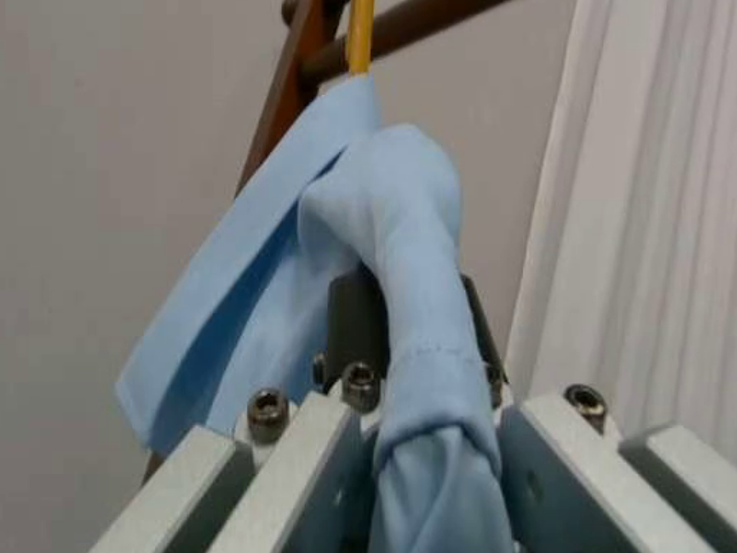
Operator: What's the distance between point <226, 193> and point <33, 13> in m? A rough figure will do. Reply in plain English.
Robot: About 0.23 meters.
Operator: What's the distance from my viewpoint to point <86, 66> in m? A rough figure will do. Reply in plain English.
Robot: Its depth is about 0.47 meters.
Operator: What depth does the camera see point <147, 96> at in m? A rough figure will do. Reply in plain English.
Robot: Depth: 0.49 meters.
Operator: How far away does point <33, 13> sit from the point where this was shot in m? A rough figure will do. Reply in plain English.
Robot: Around 0.44 meters.
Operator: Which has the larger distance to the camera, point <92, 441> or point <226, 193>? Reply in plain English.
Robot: I think point <226, 193>.
